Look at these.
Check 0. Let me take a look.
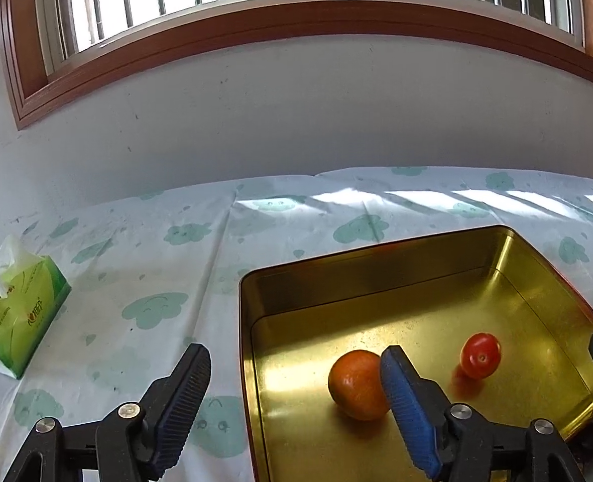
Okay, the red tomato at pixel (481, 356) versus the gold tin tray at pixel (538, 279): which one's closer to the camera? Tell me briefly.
The red tomato is the nearer one.
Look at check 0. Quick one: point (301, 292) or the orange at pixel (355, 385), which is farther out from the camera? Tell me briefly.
The more distant is point (301, 292).
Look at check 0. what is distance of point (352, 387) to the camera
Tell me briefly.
Around 14.8 cm.
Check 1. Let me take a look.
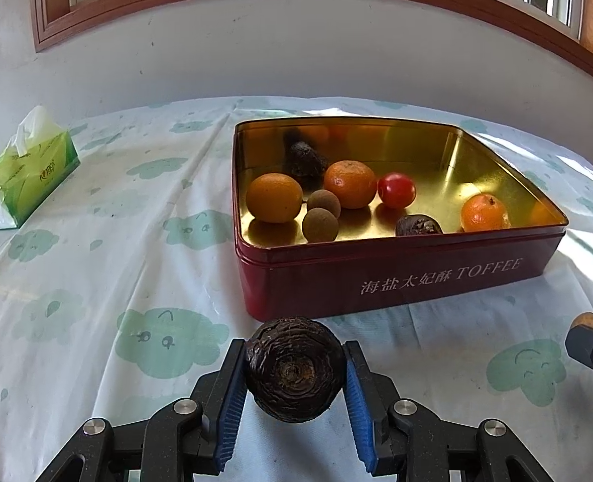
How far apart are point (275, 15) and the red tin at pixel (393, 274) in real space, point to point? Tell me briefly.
I get 59.8 cm.
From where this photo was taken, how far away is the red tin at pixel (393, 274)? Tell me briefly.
Roughly 15.0 cm from the viewpoint.
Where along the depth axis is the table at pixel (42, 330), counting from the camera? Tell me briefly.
Around 14.4 cm.
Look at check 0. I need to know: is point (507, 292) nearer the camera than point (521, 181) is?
yes
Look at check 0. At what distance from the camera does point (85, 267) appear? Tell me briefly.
It's about 32.9 cm away.
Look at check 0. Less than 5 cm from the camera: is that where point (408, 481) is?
no
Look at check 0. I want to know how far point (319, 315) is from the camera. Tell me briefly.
About 23.4 cm from the camera.
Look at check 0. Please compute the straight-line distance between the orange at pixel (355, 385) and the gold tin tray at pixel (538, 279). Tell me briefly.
Roughly 18.0 cm in a straight line.
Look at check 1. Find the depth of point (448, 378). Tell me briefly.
Looks like 13.3 cm.
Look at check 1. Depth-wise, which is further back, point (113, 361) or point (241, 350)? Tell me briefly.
Point (113, 361) is deeper.
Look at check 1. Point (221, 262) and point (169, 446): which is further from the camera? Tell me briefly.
Point (221, 262), it's more distant.
